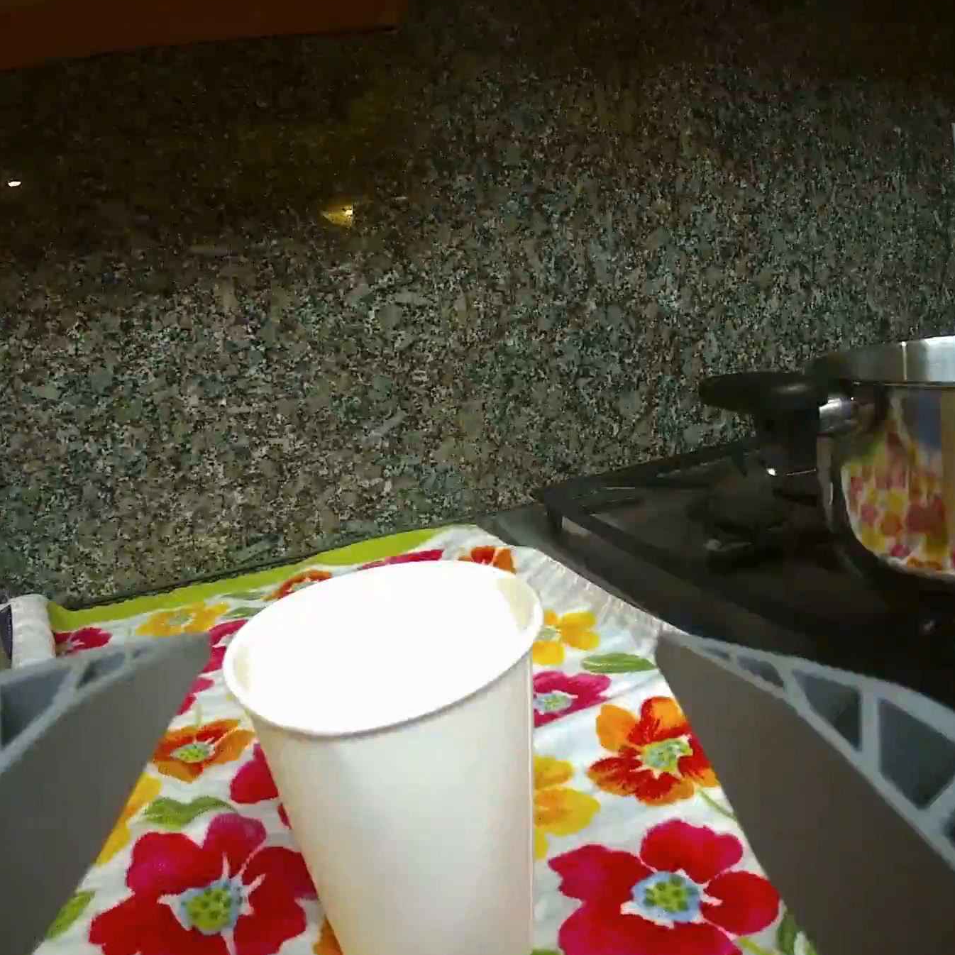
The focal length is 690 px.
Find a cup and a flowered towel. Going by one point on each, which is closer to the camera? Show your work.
Cup: at (398, 773), depth: about 14.5 cm
Flowered towel: at (662, 889), depth: about 20.5 cm
Compare the depths: 14.5 < 20.5
Answer: cup
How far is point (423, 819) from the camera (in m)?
0.151
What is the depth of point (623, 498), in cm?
57.5
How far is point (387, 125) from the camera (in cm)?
59.3
